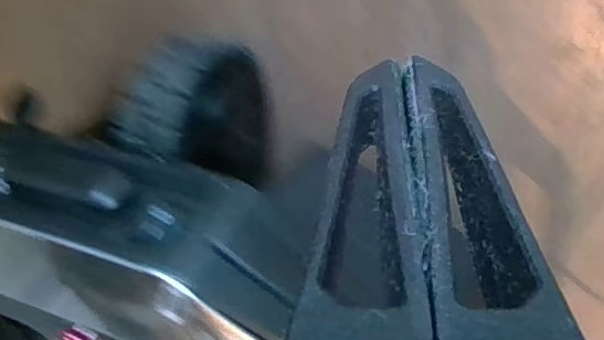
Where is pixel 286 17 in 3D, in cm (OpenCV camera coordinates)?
(-1.2, -12.0, 55.3)

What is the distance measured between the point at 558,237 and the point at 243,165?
10.27 inches

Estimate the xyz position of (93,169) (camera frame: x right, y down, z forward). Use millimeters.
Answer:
(-129, -1, 453)

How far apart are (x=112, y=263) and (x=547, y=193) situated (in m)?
0.326

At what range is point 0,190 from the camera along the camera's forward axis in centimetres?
46.2

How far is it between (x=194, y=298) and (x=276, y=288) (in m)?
0.045

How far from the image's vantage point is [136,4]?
0.623m

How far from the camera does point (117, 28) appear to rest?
65.4cm

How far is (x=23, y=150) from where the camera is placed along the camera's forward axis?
48.1 centimetres

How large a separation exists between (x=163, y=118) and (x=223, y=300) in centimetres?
17.4

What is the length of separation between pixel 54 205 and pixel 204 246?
0.365 ft

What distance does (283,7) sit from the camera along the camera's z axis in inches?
21.56

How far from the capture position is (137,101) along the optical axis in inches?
20.55

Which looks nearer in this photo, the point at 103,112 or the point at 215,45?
the point at 215,45

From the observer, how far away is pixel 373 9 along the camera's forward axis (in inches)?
20.05

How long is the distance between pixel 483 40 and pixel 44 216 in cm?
30.4

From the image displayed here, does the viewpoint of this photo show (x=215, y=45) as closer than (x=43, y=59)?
Yes

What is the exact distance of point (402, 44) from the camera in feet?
1.697

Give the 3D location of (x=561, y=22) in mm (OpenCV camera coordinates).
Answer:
(167, -95, 445)

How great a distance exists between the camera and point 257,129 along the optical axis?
0.591 meters
